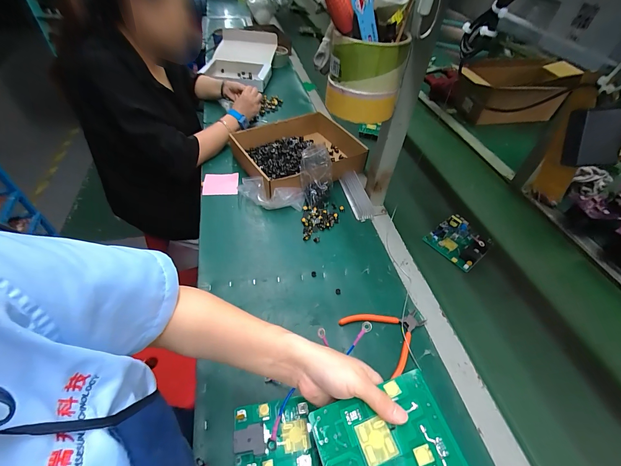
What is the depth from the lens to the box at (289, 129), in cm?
81.0
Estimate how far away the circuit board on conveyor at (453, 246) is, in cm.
66.2
